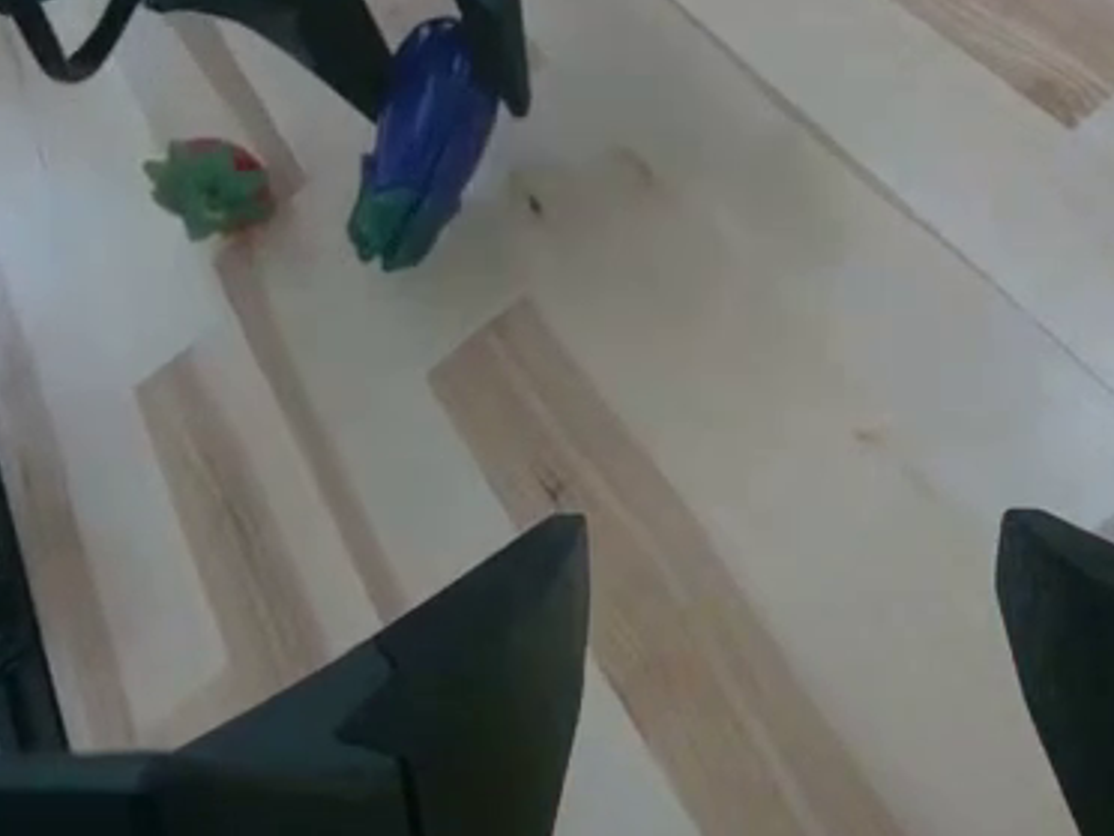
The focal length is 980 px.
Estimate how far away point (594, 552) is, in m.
0.249
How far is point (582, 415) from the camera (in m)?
0.267
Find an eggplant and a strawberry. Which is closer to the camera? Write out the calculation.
Eggplant: pixel (417, 136), depth ≈ 28.1 cm
Strawberry: pixel (208, 184), depth ≈ 31.8 cm
Comparison: 28.1 < 31.8
Closer: eggplant
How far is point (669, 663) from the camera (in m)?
0.232
